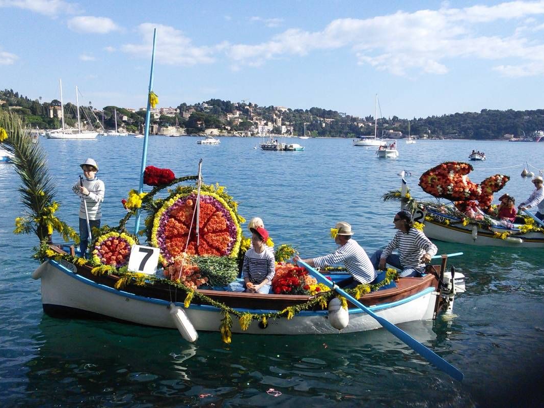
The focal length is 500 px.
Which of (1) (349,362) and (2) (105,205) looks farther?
(2) (105,205)

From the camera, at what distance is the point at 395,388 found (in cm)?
739

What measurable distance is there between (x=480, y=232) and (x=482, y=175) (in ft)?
115

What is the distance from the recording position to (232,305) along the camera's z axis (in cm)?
836

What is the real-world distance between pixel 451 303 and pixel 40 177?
8.28 meters

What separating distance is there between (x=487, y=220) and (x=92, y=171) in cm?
1219

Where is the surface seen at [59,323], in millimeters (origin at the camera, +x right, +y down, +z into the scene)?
(-3929, 2203, 9224)

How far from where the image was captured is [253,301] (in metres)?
8.32

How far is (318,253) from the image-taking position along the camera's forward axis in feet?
50.7

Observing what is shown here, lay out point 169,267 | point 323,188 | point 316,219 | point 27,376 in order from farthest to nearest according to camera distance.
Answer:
point 323,188, point 316,219, point 169,267, point 27,376

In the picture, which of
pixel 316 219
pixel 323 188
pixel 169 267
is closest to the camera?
pixel 169 267

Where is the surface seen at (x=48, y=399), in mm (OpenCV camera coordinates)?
(-3042, 2651, 6782)

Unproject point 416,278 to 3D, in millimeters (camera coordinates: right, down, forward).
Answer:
(2696, 1389, 9410)

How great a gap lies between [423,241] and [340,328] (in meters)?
2.51

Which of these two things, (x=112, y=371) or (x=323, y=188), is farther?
(x=323, y=188)

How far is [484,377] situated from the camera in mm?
7796

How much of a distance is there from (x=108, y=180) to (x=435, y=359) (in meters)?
33.0

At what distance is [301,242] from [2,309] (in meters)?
9.59

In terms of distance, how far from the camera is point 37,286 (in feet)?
37.7

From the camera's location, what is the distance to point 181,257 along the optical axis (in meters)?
8.73

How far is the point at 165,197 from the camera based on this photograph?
10005mm

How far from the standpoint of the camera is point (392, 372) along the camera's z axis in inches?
311

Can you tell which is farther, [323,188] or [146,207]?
[323,188]
